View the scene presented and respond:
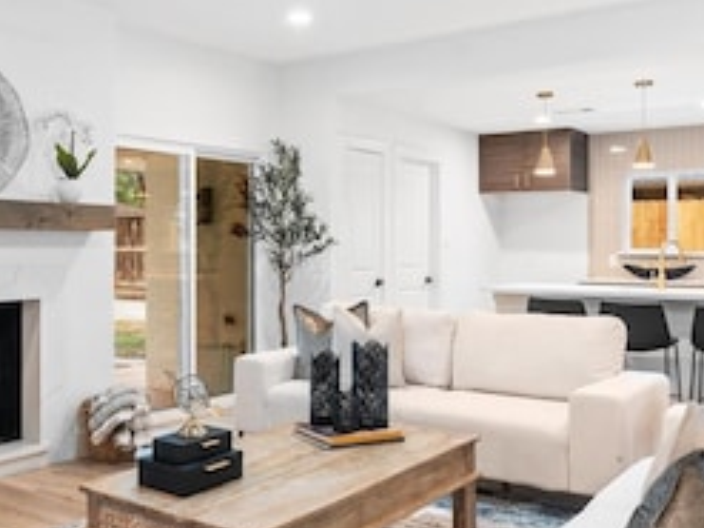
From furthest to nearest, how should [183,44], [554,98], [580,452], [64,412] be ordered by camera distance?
[554,98] > [183,44] > [64,412] > [580,452]

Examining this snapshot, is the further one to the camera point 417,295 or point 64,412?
point 417,295

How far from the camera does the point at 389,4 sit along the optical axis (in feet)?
17.5

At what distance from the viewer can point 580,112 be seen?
8498mm

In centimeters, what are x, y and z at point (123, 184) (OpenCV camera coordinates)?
(-156, -55, 583)

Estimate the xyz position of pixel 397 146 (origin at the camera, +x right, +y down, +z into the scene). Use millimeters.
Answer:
(373, -1054, 8026)

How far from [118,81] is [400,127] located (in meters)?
3.17

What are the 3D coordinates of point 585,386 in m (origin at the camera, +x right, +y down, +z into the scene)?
(1.07, 0.57, 4.38)

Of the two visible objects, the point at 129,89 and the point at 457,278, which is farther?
the point at 457,278

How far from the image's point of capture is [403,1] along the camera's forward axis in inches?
208

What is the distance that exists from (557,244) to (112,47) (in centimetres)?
610

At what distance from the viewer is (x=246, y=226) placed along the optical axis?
672cm

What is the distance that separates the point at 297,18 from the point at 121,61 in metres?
1.18

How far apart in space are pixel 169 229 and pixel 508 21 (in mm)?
2640

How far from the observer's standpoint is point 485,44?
6005mm

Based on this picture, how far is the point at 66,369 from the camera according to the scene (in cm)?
489

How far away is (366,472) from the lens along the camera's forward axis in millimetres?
3064

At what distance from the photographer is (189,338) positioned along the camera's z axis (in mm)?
6147

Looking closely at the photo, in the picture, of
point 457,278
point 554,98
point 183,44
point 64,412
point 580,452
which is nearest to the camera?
point 580,452

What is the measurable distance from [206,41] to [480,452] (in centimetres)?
343

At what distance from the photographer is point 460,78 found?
6.16 metres

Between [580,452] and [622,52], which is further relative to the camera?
[622,52]

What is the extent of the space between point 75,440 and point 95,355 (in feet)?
1.66
